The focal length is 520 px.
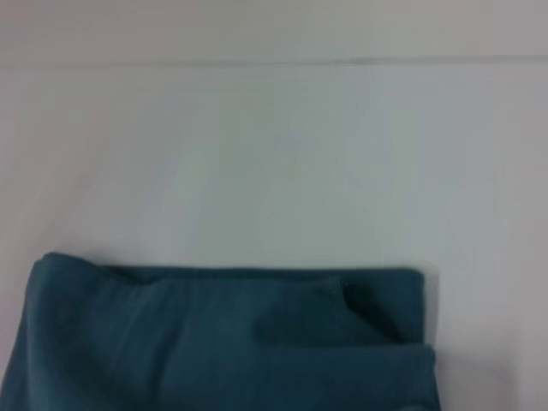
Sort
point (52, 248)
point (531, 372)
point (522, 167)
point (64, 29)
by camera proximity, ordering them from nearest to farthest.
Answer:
1. point (531, 372)
2. point (522, 167)
3. point (52, 248)
4. point (64, 29)

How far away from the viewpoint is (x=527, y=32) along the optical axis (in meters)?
0.329

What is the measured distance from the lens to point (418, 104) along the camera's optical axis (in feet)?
1.086

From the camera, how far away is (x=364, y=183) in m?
0.317

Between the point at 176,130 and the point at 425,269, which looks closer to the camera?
the point at 425,269

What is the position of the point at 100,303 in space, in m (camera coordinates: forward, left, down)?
(0.332, 0.113, 0.061)

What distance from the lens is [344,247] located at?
11.87 inches

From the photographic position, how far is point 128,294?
13.06 inches

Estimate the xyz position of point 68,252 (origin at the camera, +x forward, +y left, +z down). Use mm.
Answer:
(374, 151, 32)

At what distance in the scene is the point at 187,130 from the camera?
39.3 centimetres

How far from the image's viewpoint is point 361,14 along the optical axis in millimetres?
387

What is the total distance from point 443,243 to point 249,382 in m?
0.128

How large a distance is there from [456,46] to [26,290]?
0.333 meters

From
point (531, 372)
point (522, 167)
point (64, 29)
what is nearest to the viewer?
point (531, 372)

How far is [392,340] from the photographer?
26.7cm

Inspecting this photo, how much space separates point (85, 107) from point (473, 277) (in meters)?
0.345

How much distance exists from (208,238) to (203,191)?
0.126ft

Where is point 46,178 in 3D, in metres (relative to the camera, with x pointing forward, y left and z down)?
(0.422, 0.187, -0.023)

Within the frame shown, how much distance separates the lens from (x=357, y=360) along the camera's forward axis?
26.5 centimetres

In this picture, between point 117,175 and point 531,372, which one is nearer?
point 531,372

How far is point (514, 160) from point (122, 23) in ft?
1.230

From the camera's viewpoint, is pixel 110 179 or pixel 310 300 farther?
pixel 110 179

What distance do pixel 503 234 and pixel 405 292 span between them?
0.194ft
